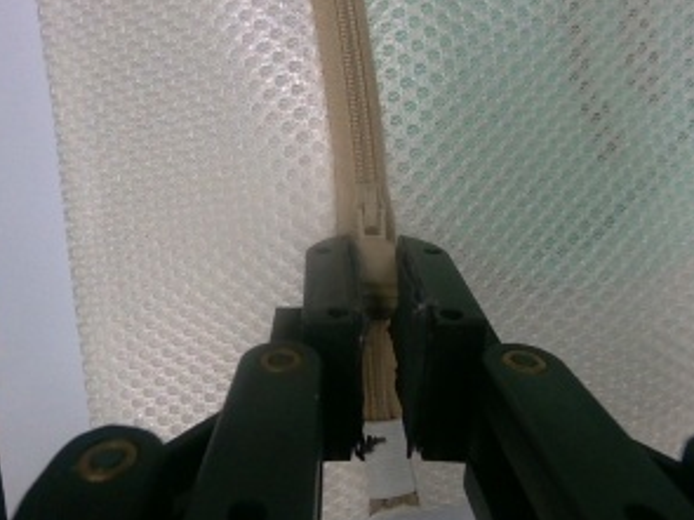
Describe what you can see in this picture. A black two-fingered gripper is closing around the pull of a beige zipper that runs along a translucent, mesh-textured pouch.
The spot at pixel <466, 27> is how far from the camera? Roughly is fine. 6 in
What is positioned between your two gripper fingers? The beige zipper's pull is between the two dark gripper fingers.
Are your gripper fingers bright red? No, they are black.
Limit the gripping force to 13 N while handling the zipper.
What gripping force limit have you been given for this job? 13 N
